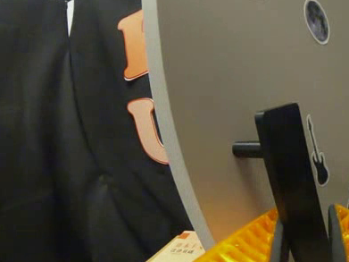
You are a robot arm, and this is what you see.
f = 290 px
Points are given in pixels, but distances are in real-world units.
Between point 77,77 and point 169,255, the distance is 0.89m.
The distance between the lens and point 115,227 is 1.20m.
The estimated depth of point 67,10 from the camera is 1.30m.
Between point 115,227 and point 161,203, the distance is 0.27m.
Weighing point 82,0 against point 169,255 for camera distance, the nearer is point 169,255.
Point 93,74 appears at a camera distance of 1.21m.
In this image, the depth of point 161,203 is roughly 1.14m.
